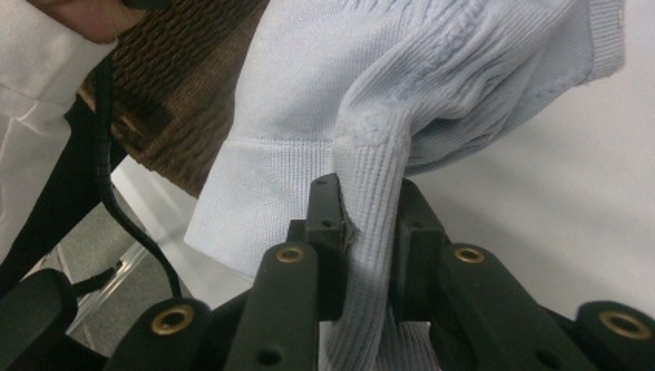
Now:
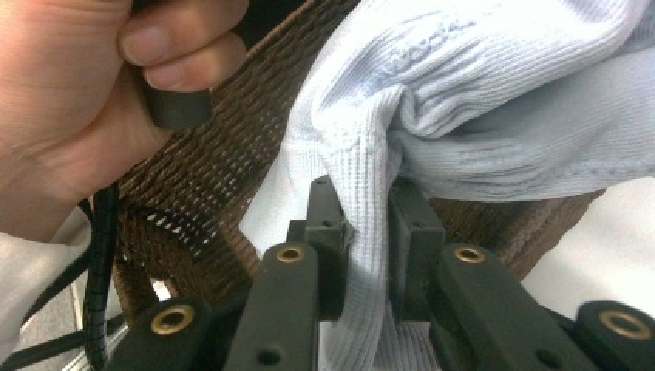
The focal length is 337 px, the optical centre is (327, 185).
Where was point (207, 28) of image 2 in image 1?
out of view
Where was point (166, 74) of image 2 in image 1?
out of view
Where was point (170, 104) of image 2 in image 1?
out of view
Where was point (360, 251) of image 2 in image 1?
moved
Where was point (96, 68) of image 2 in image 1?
out of view
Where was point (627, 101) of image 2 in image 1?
out of view
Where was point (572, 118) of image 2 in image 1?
out of view
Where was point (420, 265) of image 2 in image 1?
on the gripper
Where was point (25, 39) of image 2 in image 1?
out of view
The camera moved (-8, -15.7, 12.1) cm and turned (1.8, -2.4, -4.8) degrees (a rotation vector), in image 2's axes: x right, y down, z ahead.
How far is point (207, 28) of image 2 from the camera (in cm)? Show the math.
Match in image 1: out of view, so can't triangulate
Estimated depth ≈ 11.8 cm
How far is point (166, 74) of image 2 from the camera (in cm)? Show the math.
Match in image 1: out of view, so can't triangulate
Estimated depth ≈ 12.2 cm
